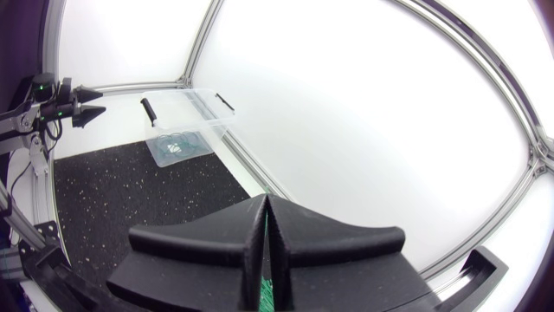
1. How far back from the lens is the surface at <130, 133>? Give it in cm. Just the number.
58.3
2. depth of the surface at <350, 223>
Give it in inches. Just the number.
22.1
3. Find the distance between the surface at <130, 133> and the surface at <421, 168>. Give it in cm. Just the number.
92.7
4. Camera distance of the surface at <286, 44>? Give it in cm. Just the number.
59.1
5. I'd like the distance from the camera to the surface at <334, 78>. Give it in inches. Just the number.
20.5
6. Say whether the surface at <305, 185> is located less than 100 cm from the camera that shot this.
yes
